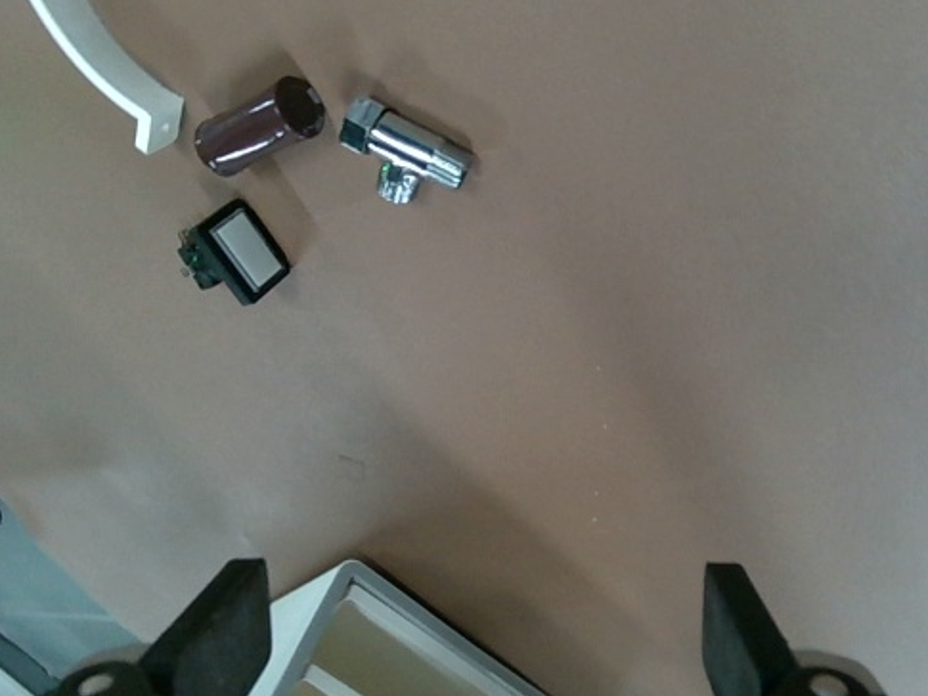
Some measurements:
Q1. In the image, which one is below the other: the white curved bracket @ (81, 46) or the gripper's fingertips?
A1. The gripper's fingertips appear below the white curved bracket @ (81, 46) in the image.

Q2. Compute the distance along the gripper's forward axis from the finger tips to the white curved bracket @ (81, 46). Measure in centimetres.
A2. 20.3 cm in the pointing direction.

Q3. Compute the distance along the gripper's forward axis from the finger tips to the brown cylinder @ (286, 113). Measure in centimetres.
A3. 18.0 cm in the pointing direction.

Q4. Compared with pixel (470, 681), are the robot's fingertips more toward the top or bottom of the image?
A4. The robot's fingertips are closer to the top edge than pixel (470, 681).

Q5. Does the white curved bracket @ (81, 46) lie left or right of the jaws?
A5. left

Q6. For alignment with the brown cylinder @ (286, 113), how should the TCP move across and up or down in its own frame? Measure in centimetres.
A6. Move 10.0 cm left and 14.1 cm up.

